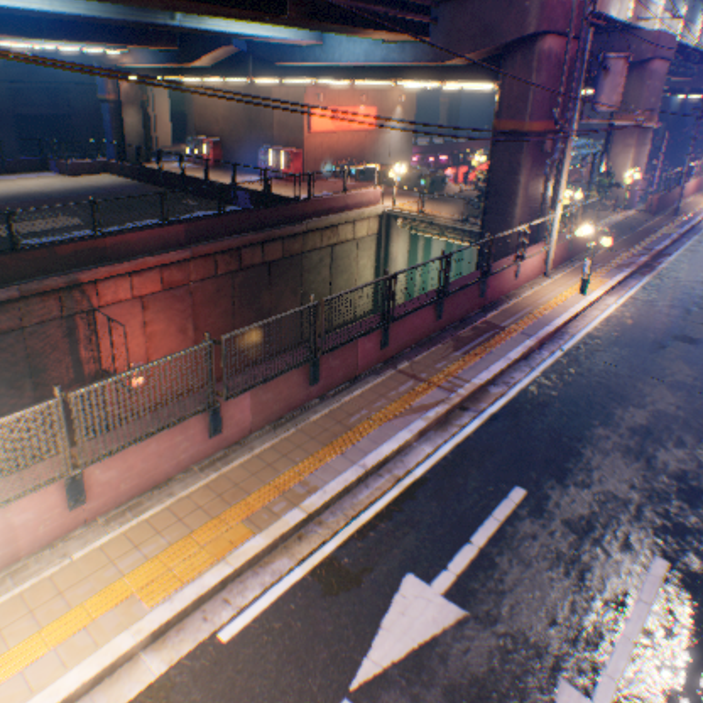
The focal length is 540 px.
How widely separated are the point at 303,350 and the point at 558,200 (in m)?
11.4

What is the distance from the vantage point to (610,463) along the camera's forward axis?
1022cm

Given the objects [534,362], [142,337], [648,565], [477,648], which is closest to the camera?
[477,648]

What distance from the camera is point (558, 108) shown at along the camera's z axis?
61.8 feet

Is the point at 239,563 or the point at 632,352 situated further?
the point at 632,352

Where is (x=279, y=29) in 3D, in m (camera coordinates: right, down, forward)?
(-2.86, -12.89, 20.06)

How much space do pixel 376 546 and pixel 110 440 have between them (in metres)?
4.19

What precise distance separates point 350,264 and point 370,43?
1074cm

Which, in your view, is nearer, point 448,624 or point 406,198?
point 448,624

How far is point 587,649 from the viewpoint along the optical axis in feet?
23.1

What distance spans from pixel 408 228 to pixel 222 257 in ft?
37.2

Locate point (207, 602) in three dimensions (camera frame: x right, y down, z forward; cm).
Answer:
(-185, 313, 729)

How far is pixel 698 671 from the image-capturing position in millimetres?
6887

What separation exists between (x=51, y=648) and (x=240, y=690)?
219 cm

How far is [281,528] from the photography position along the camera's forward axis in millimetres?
8186

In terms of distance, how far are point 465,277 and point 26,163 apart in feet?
106

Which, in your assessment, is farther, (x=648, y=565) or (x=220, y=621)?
(x=648, y=565)

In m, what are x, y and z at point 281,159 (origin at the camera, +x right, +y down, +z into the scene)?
(-4.57, -12.59, 33.79)

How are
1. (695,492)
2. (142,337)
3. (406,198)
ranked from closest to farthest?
1. (695,492)
2. (142,337)
3. (406,198)

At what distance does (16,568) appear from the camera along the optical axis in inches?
287

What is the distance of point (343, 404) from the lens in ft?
36.6

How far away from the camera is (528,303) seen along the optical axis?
16645 mm

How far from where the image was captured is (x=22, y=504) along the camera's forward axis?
7156 mm
